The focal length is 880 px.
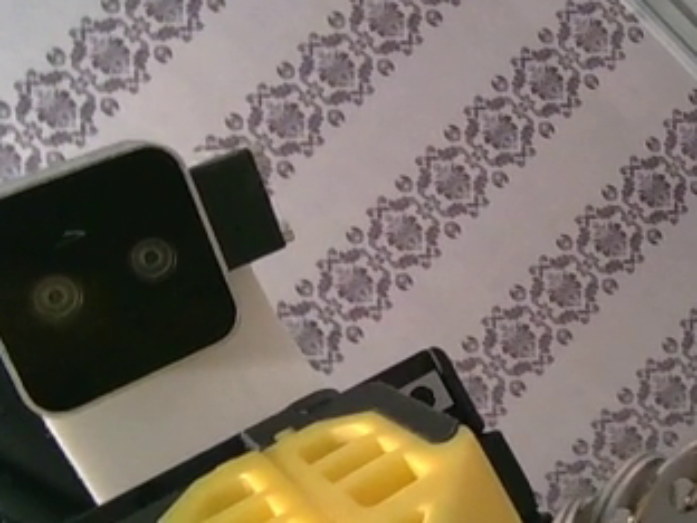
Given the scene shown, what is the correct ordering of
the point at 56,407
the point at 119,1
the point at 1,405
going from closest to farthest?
the point at 56,407
the point at 1,405
the point at 119,1

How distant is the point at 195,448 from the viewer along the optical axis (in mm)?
180

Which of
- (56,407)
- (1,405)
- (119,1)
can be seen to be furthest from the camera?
(119,1)

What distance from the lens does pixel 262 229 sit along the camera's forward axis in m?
0.183

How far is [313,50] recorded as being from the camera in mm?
739

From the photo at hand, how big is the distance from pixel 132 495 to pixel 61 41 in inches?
24.78

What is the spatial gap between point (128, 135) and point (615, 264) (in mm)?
422

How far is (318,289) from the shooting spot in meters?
0.741

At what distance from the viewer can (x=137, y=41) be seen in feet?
2.405

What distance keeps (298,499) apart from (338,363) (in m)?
0.614

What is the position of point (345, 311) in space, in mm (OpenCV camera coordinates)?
(-1, 42, 742)

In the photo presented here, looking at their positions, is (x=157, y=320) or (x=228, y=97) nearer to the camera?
(x=157, y=320)

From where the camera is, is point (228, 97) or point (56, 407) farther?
point (228, 97)

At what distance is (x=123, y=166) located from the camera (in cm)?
17.1

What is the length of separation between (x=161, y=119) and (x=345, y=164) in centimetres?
15.2

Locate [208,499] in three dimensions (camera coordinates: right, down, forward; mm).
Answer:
(-21, 37, 142)

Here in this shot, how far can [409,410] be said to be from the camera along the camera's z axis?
0.146m

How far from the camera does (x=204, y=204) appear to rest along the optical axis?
0.585ft

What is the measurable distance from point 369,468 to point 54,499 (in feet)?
0.426

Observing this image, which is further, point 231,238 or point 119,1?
point 119,1

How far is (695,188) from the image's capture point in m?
0.751

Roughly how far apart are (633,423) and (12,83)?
0.587 m

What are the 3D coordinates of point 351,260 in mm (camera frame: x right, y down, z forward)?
(4, -1, 742)
